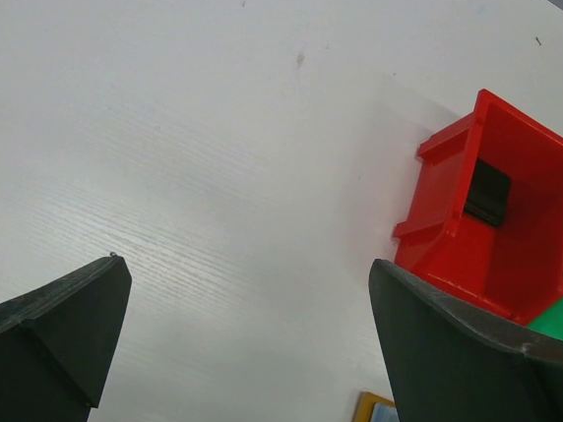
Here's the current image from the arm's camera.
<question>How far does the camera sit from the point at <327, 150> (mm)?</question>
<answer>Around 395 millimeters.</answer>
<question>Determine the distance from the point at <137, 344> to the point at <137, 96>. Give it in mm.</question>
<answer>They're about 196 millimeters apart.</answer>
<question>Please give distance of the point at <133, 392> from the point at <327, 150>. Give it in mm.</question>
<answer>Around 256 millimeters, point to point.</answer>
